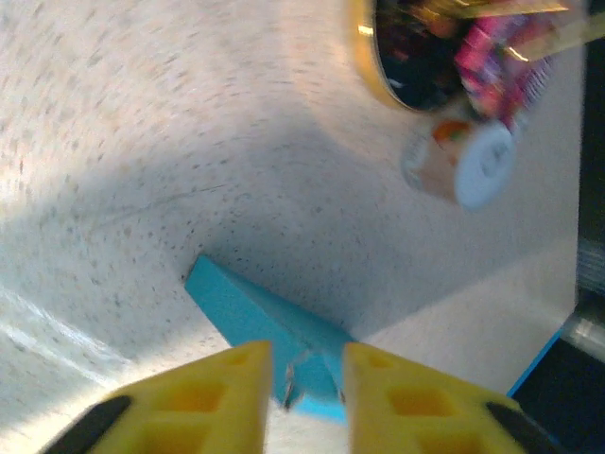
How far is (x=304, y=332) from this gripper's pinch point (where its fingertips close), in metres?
0.143

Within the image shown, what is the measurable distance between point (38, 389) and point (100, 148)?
0.530ft

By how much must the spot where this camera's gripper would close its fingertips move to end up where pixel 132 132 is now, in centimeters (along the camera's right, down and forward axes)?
(-10.0, -8.9, 12.0)

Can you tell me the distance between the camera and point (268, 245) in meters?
0.296

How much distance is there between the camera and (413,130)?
33.8 centimetres

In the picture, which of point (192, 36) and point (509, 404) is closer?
point (509, 404)

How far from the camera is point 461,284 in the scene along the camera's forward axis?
49.4 cm

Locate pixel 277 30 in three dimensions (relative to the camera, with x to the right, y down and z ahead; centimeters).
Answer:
(-1.6, -12.7, 23.8)

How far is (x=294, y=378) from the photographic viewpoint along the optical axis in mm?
175

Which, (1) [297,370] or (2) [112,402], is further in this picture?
(1) [297,370]

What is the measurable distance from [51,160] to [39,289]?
0.078 metres

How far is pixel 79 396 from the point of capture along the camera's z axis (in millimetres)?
252

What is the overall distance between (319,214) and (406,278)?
0.530ft

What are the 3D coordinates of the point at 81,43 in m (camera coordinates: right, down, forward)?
(-0.113, -0.094, 0.186)

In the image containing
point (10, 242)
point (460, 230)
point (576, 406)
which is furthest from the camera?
point (576, 406)

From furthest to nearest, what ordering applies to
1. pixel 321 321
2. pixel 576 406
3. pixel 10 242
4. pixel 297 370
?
pixel 576 406
pixel 321 321
pixel 10 242
pixel 297 370

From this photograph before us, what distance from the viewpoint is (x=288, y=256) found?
0.311m

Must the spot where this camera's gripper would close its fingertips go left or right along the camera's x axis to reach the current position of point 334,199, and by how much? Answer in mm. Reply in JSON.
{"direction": "right", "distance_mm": 26}

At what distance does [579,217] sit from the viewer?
25.35 inches

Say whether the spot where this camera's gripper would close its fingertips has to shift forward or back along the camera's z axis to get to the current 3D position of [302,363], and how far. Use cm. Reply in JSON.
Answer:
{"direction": "forward", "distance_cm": 8.7}

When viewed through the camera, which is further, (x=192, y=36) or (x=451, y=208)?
(x=451, y=208)

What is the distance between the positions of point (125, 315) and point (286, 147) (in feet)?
0.537

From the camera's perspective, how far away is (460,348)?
567 millimetres

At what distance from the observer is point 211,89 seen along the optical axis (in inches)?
9.00

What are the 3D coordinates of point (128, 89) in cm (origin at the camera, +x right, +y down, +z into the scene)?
(-9.7, -7.7, 20.4)

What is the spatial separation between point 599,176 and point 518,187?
190 millimetres

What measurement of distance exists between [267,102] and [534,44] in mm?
256
